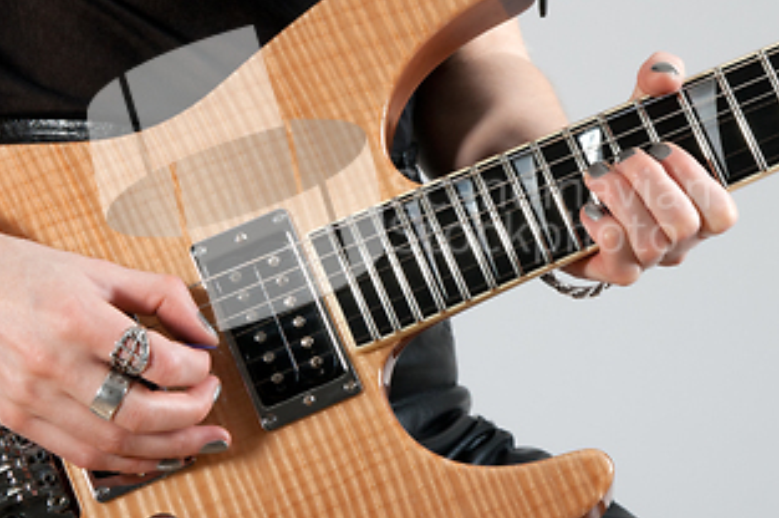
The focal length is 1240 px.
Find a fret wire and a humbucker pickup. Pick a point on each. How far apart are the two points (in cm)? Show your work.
Fret wire: at (394, 265), depth: about 52.3 cm
Humbucker pickup: at (275, 320), depth: about 51.6 cm
Offset in the image plane: about 5.5 cm
Depth offset = 52.3 - 51.6 = 0.7 cm
Straight-line distance = sqrt(offset in the image plane^2 + depth offset^2) = sqrt(5.5^2 + 0.7^2) = 5.5 cm
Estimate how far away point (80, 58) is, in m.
0.556
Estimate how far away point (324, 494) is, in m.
0.501
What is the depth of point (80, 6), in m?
0.555
